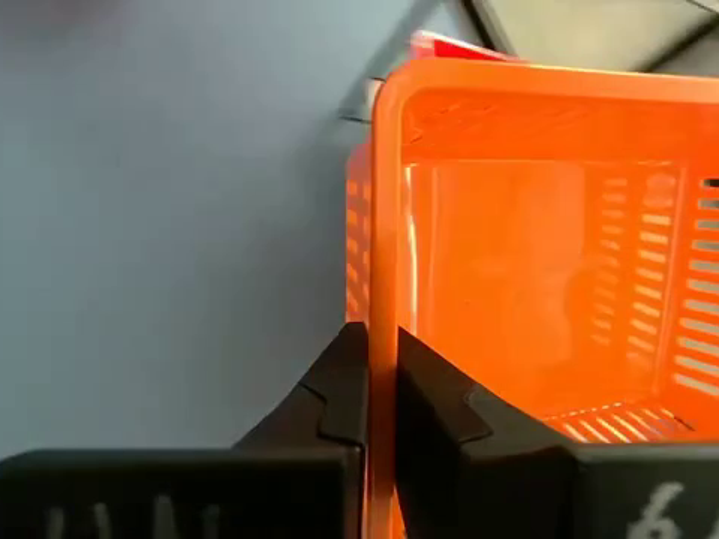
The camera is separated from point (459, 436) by 6.1 cm.
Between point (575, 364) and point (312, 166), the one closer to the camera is point (575, 364).
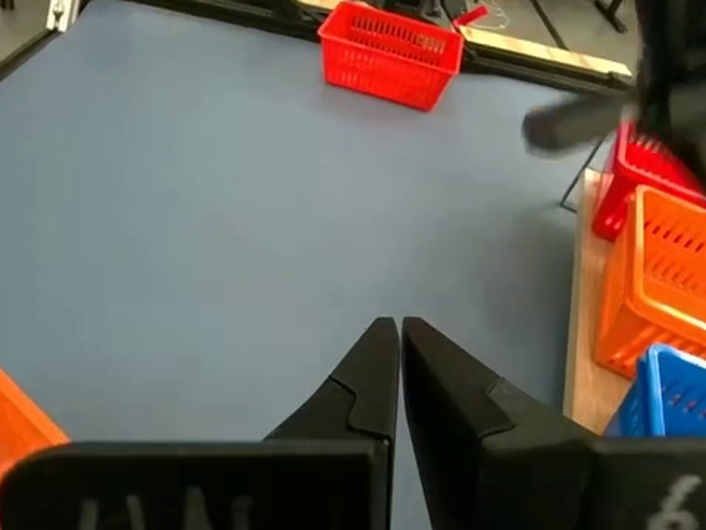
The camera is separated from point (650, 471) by 3.5 cm.
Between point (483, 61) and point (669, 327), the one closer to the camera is point (669, 327).
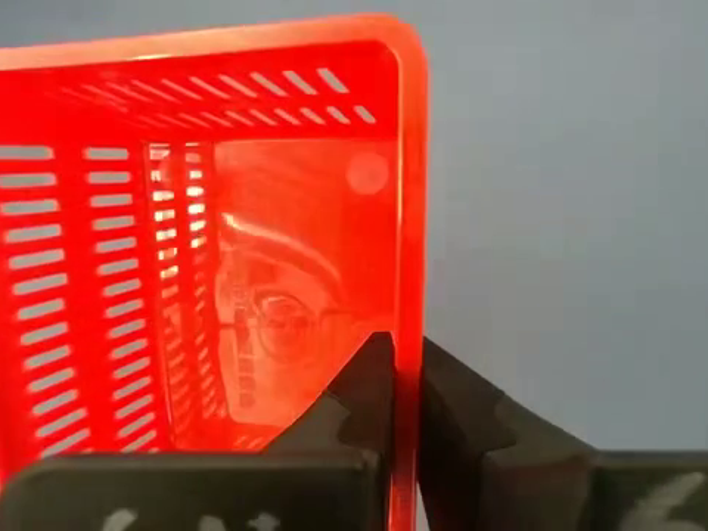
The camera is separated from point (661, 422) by 31.7 cm.
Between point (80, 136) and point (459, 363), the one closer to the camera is point (459, 363).
